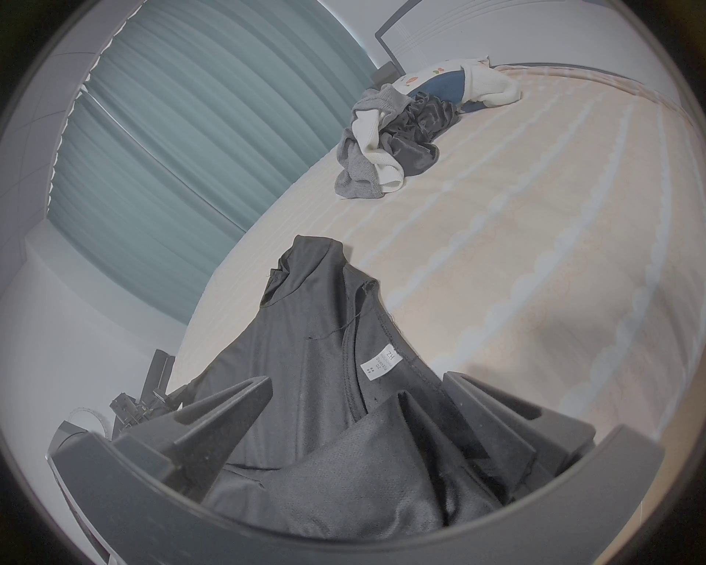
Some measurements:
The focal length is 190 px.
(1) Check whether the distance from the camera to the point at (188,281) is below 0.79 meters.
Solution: No.
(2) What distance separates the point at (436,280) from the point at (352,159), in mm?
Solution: Approximately 291 millimeters.
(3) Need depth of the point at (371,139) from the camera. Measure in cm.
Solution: Approximately 26.0 centimeters.
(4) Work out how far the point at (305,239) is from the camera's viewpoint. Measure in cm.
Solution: Approximately 34.8 centimeters.
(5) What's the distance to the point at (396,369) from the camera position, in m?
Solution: Approximately 0.139 meters.
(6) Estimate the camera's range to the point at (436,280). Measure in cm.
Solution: Approximately 16.4 centimeters.
